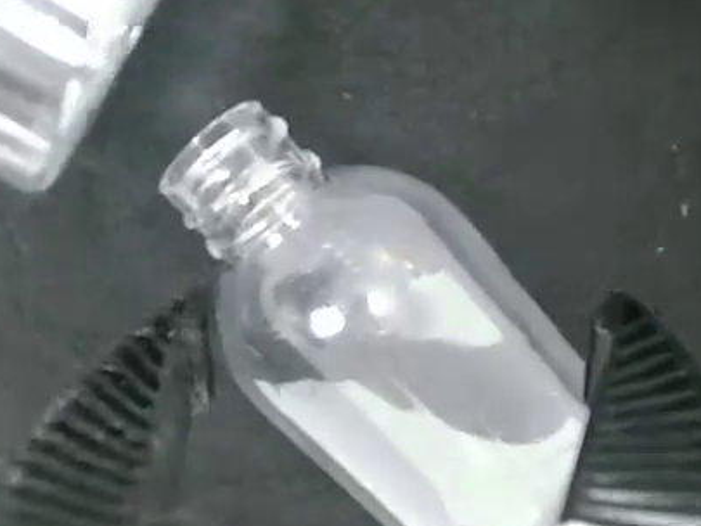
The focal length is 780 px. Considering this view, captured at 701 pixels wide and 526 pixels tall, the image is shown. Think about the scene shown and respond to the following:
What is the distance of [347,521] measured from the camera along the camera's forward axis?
0.168 m

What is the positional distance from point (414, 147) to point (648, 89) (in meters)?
0.038

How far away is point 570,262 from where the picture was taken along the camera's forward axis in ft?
0.460

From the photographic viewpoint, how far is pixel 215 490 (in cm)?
16.2

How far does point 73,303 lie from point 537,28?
9.1cm

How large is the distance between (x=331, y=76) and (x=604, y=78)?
4.3cm

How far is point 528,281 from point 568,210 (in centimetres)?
1.5

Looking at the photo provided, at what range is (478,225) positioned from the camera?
0.136 metres

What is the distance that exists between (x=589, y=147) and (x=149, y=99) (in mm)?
72

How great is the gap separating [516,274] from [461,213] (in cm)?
1.7

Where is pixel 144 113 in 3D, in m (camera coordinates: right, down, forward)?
(-0.033, -0.024, 0.122)

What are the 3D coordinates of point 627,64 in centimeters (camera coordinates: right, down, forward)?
(4.3, -3.1, 12.4)

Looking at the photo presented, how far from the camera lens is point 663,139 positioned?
0.130 m

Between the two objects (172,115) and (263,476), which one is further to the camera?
(263,476)

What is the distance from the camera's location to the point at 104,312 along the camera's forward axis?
0.458ft

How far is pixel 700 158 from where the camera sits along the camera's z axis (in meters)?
0.132

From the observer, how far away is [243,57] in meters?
0.119

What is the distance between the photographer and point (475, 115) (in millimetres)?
125

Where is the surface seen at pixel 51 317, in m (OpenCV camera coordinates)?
(-0.054, 0.010, 0.140)
